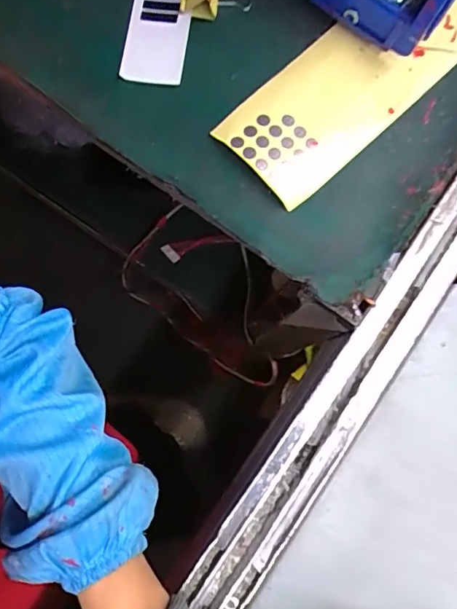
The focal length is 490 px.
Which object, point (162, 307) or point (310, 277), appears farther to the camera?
point (162, 307)

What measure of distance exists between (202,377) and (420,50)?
80.9 centimetres

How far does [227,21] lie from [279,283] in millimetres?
400

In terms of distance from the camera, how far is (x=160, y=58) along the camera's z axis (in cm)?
35.1

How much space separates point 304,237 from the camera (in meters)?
0.34

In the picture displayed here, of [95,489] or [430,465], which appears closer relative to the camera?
[95,489]

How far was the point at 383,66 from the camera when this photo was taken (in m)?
0.37

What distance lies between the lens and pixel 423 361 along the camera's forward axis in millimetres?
357

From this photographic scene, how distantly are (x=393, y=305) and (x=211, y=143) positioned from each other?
177 millimetres

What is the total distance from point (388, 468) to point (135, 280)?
583 mm

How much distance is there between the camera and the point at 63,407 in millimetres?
308

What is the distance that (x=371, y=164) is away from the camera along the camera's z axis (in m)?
0.36

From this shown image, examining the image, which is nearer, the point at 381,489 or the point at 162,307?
the point at 381,489

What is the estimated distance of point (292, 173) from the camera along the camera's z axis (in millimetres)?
344

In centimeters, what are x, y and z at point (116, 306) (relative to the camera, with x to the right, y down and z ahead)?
(-24.9, 0.4, 106.6)

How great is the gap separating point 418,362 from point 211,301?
1.464ft

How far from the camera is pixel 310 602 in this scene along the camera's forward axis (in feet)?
1.05

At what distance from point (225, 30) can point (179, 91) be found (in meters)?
0.06

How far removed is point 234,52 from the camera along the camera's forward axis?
360mm

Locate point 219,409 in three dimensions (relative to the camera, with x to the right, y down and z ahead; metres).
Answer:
(-0.020, 0.231, 1.074)

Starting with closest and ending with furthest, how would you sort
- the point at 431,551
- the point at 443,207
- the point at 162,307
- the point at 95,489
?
1. the point at 95,489
2. the point at 431,551
3. the point at 443,207
4. the point at 162,307

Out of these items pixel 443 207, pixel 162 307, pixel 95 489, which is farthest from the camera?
pixel 162 307

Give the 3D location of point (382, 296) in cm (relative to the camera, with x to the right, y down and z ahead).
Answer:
(10.9, -0.5, 35.4)
